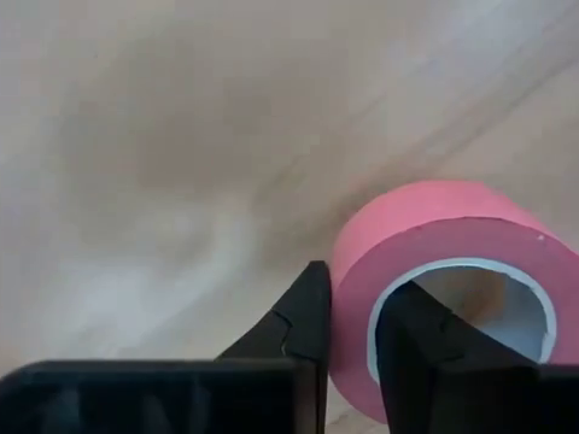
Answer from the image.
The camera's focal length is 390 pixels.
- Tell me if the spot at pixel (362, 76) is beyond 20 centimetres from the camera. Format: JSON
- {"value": false}
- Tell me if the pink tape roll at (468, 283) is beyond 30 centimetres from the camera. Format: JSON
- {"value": false}
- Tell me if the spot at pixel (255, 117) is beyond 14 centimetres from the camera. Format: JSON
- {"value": false}
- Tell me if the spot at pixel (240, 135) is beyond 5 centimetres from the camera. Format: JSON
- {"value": true}
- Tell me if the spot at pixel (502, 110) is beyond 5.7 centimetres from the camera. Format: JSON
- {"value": true}
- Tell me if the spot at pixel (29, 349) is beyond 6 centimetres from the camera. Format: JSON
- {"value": true}
